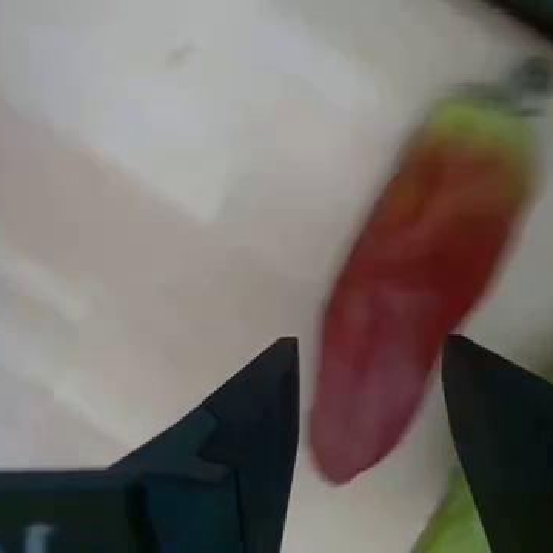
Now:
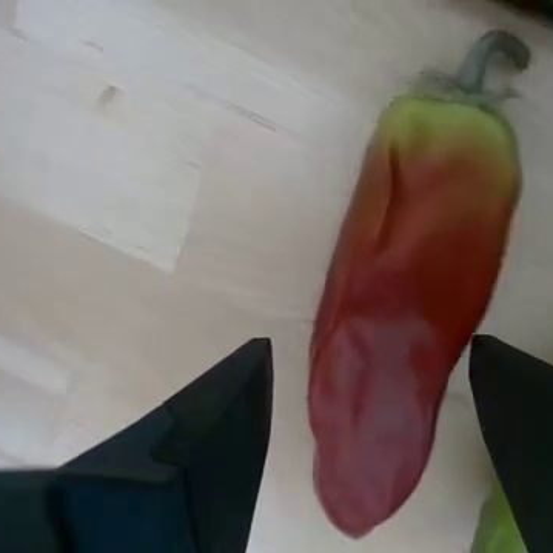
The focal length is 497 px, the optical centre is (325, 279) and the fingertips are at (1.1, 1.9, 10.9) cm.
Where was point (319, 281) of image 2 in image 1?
[341, 251]
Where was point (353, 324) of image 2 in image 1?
[371, 285]
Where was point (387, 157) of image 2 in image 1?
[432, 146]
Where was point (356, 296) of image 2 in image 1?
[379, 261]
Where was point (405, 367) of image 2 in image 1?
[411, 331]
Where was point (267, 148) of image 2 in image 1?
[316, 128]
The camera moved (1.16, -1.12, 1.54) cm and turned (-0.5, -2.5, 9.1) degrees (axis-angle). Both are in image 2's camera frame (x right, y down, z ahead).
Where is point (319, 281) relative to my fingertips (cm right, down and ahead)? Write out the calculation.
In image 1: (341, 251)
Lens distortion: small
With the camera's turn undone = (341, 251) rotated by (0.5, 2.5, -9.1) degrees = (358, 243)
Disparity in x = 358 - 319 = 39 px
Pixels from centre = 358 - 325 = 33 px
Depth = (focal length × move right - pixels from centre × move ahead) / disparity = (497 × 1.16 - 33 × 1.54) / 39 = (576.52 - 50.82) / 39 = 525.7 / 39 = 13.5 cm
Right of the camera = (x - centre x) × depth / focal length = (319 - 325) × 13.5 / 497 = -0.2 cm
Down from the camera = (y - centre y) × depth / focal length = (281 - 279) × 13.5 / 497 = 0.1 cm
From the fingertips = (right, down, depth) - fingertips = (-0.2, 0.1, 13.5) - (1.1, 1.9, 10.9) = (-1.3, -1.8, 2.6) cm
Would closing now pinch that exact spot? no
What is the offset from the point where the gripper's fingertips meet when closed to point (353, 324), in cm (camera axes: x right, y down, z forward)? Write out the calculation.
In image 1: (371, 285)
Lens distortion: small
With the camera's turn undone = (371, 285) rotated by (0.5, 2.5, -9.1) degrees = (393, 272)
Disparity in y = 272 - 324 = -52 px
Pixels from centre = 272 - 279 = -7 px
Depth = (focal length × move down - pixels from centre × move ahead) / disparity = (497 × (-1.12) - (-7) × 1.54) / (-52) = (-556.64 - (-10.78)) / (-52) = -545.86 / (-52) = 10.5 cm
Right of the camera = (x - centre x) × depth / focal length = (353 - 325) × 10.5 / 497 = 0.6 cm
Down from the camera = (y - centre y) × depth / focal length = (324 - 279) × 10.5 / 497 = 1.0 cm
From the fingertips = (right, down, depth) - fingertips = (0.6, 1.0, 10.5) - (1.1, 1.9, 10.9) = (-0.5, -0.9, -0.4) cm
Would closing now pinch that exact spot? yes
